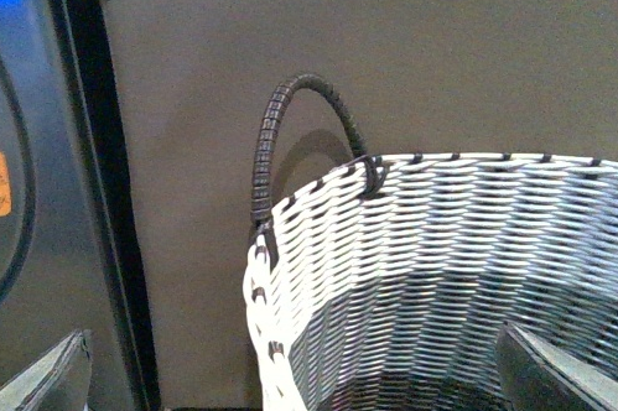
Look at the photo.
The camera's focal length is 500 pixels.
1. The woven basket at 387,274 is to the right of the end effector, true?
yes
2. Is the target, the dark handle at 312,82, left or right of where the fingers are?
right
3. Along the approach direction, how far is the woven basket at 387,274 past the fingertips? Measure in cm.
29.7 centimeters
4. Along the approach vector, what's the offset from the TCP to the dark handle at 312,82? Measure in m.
0.264 meters
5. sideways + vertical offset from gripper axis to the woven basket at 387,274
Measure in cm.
right 12.6 centimeters, then down 19.5 centimeters
